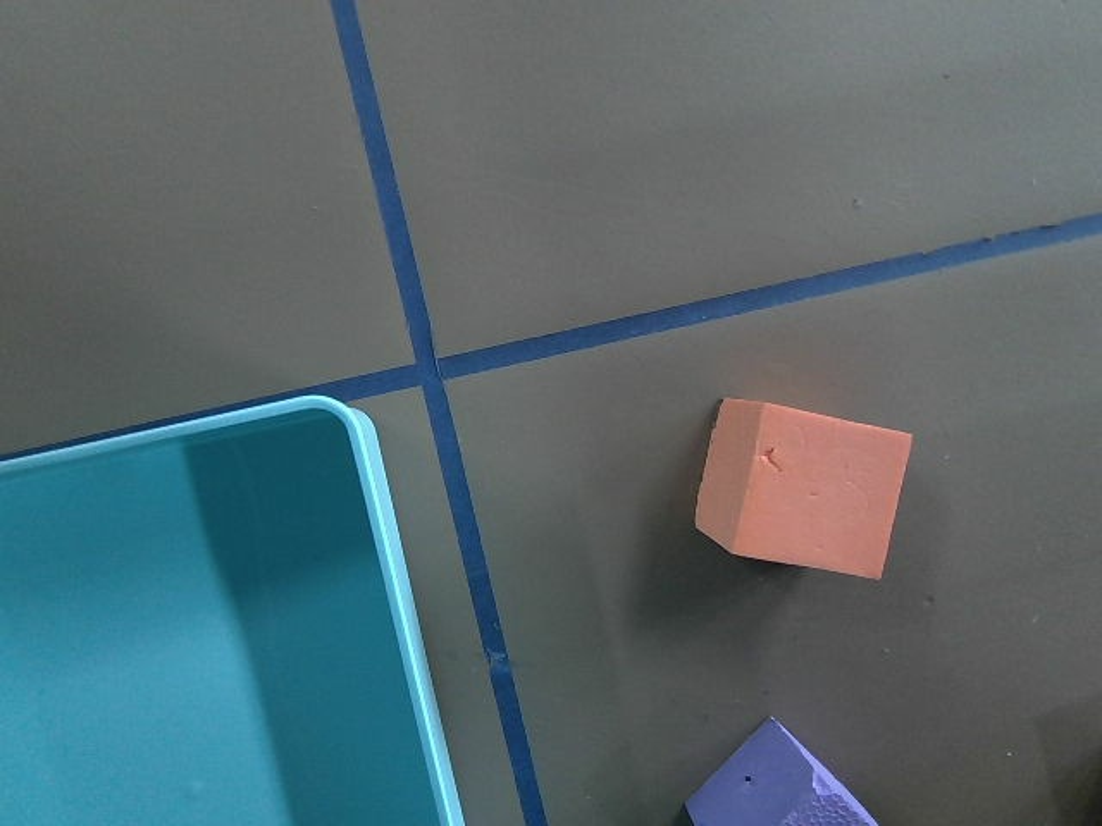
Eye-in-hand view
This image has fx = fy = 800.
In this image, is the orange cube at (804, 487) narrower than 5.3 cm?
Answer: No
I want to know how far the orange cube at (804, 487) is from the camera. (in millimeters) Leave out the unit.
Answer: 312
